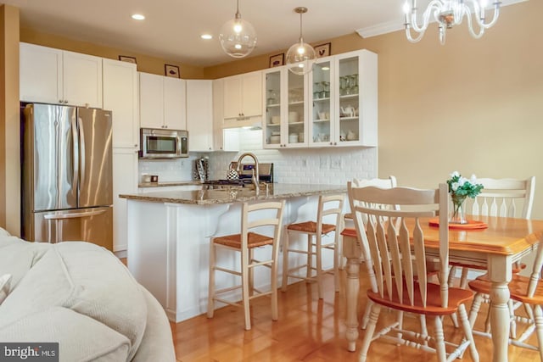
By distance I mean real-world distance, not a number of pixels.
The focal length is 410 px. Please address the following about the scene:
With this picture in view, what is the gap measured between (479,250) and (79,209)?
3770 millimetres

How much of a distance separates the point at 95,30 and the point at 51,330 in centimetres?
482

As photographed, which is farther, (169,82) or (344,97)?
(169,82)

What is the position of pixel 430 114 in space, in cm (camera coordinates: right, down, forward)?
(166, -70, 430)

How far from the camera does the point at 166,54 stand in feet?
19.2

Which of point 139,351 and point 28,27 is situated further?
point 28,27

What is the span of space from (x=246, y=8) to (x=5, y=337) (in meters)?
3.94

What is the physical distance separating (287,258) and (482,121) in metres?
2.29

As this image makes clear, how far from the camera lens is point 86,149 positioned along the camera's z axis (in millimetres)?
4297

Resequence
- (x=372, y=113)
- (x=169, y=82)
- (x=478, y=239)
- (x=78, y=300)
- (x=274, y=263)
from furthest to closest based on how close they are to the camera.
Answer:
(x=169, y=82)
(x=372, y=113)
(x=274, y=263)
(x=478, y=239)
(x=78, y=300)

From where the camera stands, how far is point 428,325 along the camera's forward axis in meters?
2.88

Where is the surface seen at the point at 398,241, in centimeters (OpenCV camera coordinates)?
(65, 31, 210)

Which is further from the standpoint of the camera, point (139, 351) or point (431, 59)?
point (431, 59)

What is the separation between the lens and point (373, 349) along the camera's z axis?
2514mm

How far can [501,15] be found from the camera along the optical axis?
3844 millimetres

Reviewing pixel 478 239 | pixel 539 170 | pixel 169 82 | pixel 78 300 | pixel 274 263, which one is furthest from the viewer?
pixel 169 82

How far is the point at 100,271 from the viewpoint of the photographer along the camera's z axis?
971 mm

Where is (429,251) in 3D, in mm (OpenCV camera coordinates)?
(811, 361, 2113)

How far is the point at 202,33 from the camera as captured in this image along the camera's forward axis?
4883mm

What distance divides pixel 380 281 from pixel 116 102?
4108mm

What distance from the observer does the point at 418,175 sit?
4.39 metres

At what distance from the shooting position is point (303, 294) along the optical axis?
11.8ft

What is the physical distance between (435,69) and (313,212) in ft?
6.34
